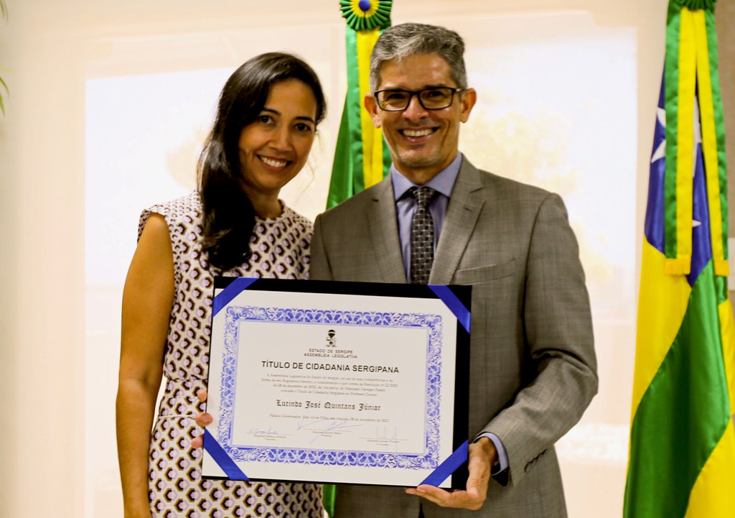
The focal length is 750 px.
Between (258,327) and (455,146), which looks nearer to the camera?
(258,327)

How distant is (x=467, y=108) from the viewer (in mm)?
1789

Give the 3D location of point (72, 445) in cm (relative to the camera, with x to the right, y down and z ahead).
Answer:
(-123, 78, 313)

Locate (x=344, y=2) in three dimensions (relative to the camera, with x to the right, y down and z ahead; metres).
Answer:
(-0.07, -0.82, 2.41)

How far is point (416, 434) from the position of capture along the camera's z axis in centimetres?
144

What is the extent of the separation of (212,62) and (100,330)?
1.19m

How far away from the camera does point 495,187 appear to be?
5.63 feet

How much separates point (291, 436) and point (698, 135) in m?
1.64

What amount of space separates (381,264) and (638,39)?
1.61 meters

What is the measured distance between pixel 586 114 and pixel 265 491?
1.80 m

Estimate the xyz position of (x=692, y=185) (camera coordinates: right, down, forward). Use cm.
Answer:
(101, -23, 233)

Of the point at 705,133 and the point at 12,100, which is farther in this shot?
the point at 12,100

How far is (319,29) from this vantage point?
116 inches

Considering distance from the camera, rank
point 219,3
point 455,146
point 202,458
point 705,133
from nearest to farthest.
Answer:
1. point 202,458
2. point 455,146
3. point 705,133
4. point 219,3

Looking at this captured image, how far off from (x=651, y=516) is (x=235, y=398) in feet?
5.04

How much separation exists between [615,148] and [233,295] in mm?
1745

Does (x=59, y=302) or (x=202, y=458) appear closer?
(x=202, y=458)

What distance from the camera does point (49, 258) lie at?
124 inches

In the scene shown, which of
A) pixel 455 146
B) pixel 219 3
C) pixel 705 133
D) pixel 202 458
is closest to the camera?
pixel 202 458

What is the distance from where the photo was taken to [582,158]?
8.94 ft

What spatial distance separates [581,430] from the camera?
2732 millimetres

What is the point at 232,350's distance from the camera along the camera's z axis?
149cm

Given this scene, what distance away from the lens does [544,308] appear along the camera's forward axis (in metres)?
1.57
